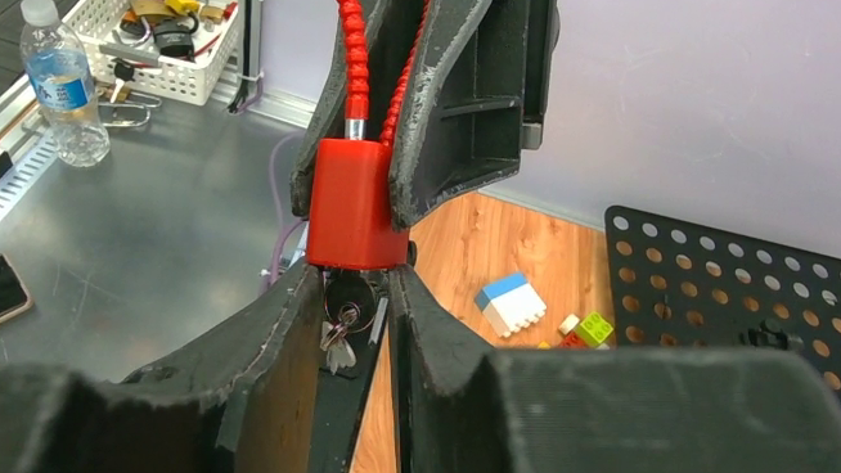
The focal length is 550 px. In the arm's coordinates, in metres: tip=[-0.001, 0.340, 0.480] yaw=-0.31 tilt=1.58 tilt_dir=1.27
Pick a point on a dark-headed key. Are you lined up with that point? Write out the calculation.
Dark-headed key: pixel (346, 296)
Where the gripper would land if it went straight down: (354, 270)
Gap right in the picture ≈ -0.003 m
Gap up in the picture ≈ -0.011 m
Picture right, in the arm's axes = (cos(yaw), sin(yaw)) = (cos(-0.31), sin(-0.31)) = (0.952, -0.305)
Picture up, in the arm's axes = (-sin(yaw), cos(yaw)) = (0.305, 0.952)
Move = gap right × picture right + gap up × picture up = -0.003 × (0.952, -0.305) + (-0.011) × (0.305, 0.952) = (-0.006, -0.010) m
Target = tip + move = (-0.001, 0.340) + (-0.006, -0.010) = (-0.007, 0.330) m
Distance to move = √((-0.006)² + (-0.010)²) = 0.012 m
Lined up (within 0.02 m)? 0.012 < 0.02, so yes
